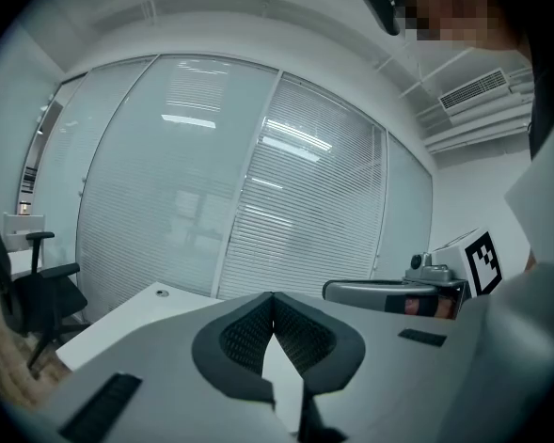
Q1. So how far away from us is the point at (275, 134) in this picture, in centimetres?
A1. 77.9 cm or so.

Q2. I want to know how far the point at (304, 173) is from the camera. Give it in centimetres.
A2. The depth is 82.0 cm.

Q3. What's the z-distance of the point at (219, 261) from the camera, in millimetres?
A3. It's roughly 680 mm from the lens.

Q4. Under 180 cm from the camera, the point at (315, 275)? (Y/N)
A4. Y

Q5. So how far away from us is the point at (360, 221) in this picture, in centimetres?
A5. The depth is 92.6 cm.

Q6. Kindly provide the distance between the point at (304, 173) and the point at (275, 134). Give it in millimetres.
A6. Estimated: 293 mm.

